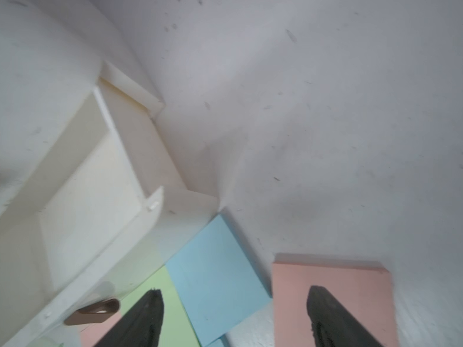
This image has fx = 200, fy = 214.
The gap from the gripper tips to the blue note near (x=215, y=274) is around 71 mm.
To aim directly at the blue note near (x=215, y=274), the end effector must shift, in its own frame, down.
